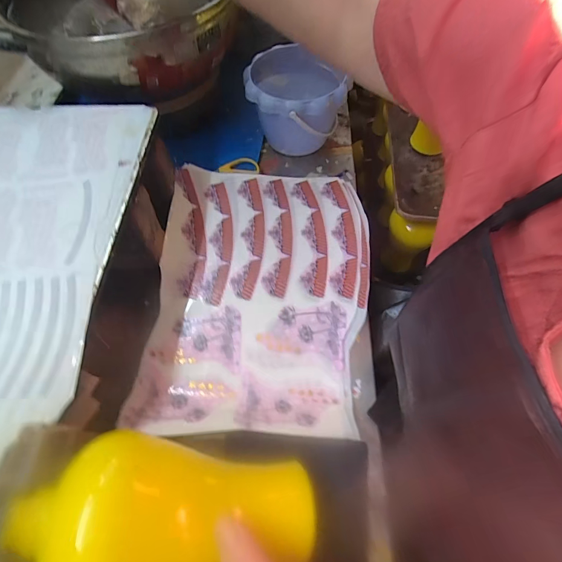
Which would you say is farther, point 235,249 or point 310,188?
point 310,188

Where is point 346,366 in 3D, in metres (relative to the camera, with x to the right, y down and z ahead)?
(0.078, 0.101, 0.407)

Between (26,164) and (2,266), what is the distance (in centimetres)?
14.0

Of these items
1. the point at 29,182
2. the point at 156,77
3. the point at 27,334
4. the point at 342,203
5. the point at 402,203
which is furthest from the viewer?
the point at 402,203

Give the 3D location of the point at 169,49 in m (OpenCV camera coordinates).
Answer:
(-0.139, -0.289, 0.429)

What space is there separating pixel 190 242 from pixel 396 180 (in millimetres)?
408

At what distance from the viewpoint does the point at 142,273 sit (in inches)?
17.77

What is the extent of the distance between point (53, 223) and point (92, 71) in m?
0.22

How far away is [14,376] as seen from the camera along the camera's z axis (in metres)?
0.29

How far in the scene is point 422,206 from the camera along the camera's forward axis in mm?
618

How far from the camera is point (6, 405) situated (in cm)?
27.6

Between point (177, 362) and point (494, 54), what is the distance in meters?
0.41

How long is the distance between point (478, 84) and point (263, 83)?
0.42 meters

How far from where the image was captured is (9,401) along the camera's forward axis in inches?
10.91

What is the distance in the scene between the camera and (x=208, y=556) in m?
0.23

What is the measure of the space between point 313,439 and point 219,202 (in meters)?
0.36

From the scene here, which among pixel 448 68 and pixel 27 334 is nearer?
pixel 448 68

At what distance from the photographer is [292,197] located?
0.54m

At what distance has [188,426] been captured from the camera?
1.108ft

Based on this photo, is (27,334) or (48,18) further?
(48,18)

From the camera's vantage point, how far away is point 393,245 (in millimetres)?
819

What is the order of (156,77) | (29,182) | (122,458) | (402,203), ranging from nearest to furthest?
(122,458), (29,182), (156,77), (402,203)

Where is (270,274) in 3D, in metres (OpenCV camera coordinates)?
(-0.014, -0.009, 0.470)
